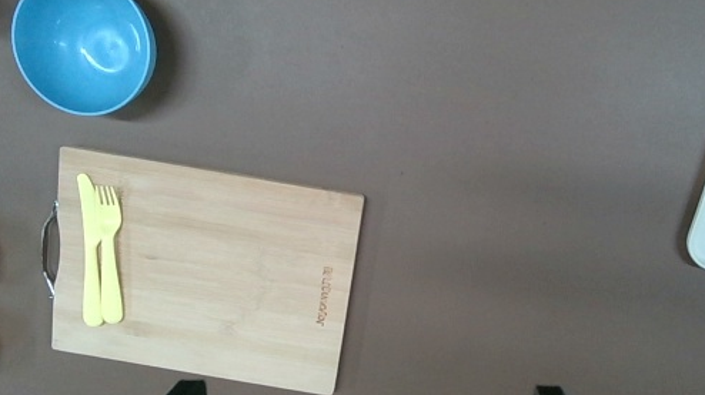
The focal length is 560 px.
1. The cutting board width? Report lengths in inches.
12.8
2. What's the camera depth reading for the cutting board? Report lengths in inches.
24.0
